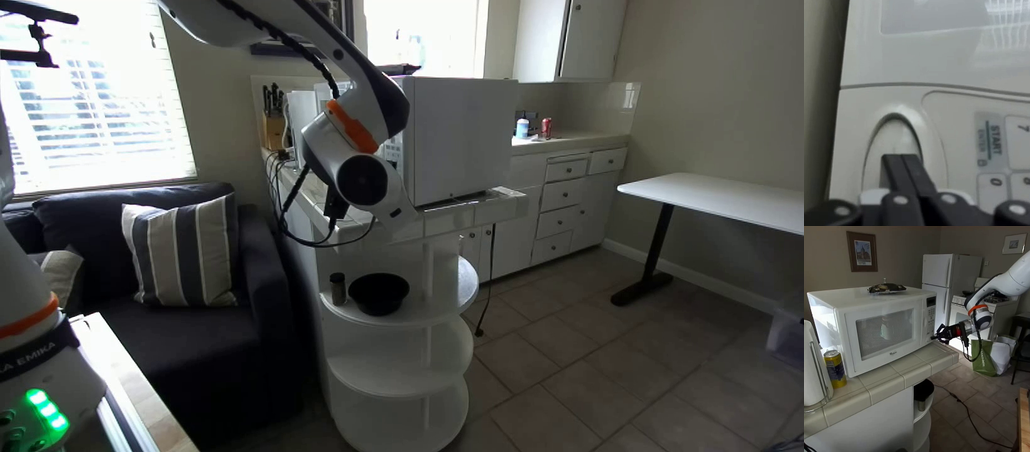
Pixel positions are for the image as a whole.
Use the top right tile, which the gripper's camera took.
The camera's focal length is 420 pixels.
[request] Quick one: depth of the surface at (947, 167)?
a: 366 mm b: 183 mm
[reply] b
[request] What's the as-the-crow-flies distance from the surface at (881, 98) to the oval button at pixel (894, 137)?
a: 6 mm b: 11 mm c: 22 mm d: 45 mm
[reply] c
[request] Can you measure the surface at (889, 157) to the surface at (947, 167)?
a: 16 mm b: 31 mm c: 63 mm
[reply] b
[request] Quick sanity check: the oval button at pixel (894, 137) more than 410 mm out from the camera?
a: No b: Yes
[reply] a
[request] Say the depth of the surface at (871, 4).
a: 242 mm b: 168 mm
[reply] a
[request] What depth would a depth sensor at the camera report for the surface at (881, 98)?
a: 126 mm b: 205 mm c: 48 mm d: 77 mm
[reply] b
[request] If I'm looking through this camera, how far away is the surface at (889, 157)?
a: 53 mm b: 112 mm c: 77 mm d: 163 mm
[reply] d
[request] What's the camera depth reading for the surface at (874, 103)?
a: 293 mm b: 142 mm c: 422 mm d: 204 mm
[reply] d
